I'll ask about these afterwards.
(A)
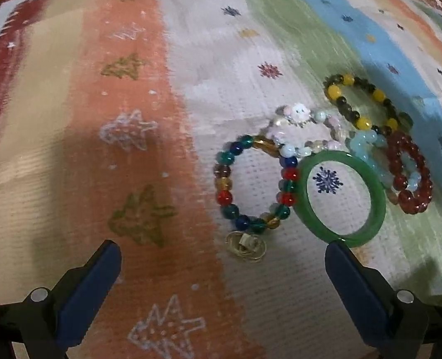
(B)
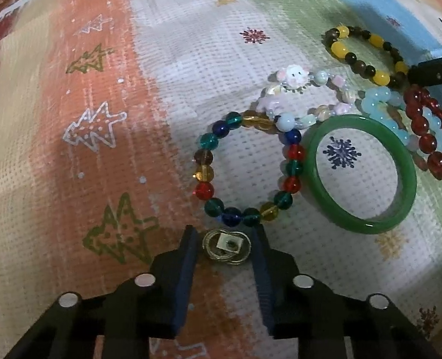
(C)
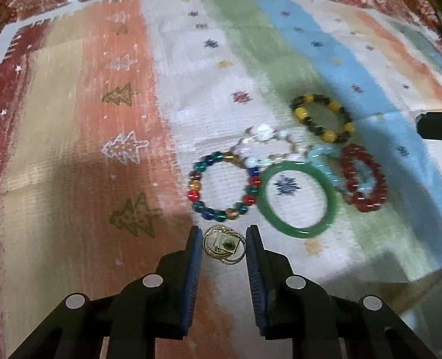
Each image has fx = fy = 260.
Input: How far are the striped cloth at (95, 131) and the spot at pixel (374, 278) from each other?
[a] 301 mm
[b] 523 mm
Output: a
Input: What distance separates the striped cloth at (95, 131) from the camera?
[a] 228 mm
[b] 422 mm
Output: a
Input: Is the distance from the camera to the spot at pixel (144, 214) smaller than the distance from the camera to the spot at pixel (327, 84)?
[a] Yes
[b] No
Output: a
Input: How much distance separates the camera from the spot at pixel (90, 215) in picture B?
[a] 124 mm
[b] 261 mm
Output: a
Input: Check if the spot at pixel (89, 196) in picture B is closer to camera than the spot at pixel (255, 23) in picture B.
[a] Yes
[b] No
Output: a
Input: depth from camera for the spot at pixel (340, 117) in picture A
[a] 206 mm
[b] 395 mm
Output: a
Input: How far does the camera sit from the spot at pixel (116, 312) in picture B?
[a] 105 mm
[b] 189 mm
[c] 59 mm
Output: c
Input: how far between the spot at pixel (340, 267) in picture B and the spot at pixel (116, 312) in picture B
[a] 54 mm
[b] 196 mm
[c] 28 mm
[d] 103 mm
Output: d
